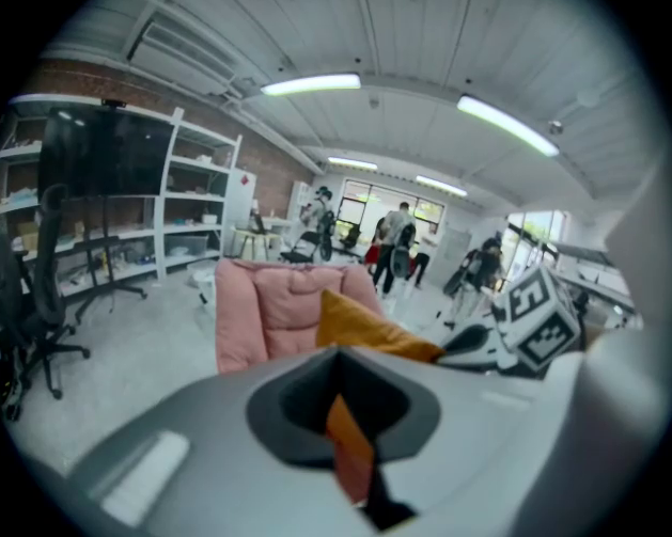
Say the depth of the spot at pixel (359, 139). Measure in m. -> 2.813m.
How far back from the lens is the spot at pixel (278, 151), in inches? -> 128.6in.
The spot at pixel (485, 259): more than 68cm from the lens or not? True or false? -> True.
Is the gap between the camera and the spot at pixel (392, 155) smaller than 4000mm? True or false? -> True.
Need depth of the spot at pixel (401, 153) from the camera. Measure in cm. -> 280.1cm.
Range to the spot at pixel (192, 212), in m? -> 2.007m.
